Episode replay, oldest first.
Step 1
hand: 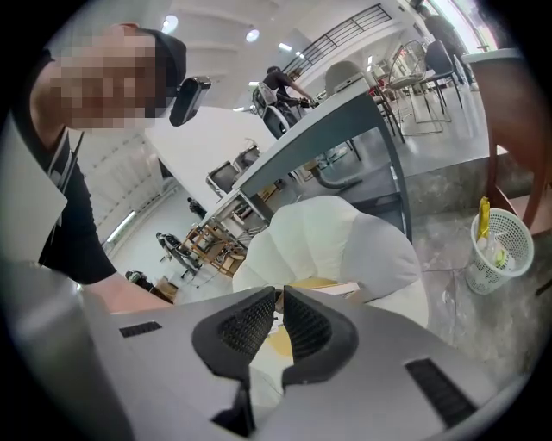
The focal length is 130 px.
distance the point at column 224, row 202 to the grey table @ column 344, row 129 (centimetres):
144.6
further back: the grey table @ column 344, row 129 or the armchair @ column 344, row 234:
armchair
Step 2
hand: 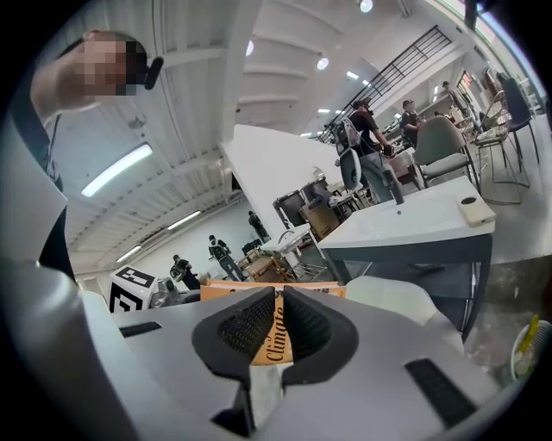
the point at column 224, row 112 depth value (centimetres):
160.1
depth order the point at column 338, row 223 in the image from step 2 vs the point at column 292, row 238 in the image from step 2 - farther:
point at column 338, row 223 in the image from step 2
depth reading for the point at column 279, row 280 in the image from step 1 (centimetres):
72.1
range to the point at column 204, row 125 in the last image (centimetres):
187.7
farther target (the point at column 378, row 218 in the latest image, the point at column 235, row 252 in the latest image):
point at column 235, row 252 in the latest image
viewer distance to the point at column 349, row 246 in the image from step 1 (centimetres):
42.7
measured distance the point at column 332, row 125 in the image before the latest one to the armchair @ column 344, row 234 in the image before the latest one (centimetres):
35.2
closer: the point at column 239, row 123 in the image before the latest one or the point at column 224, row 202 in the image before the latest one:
point at column 224, row 202 in the image before the latest one
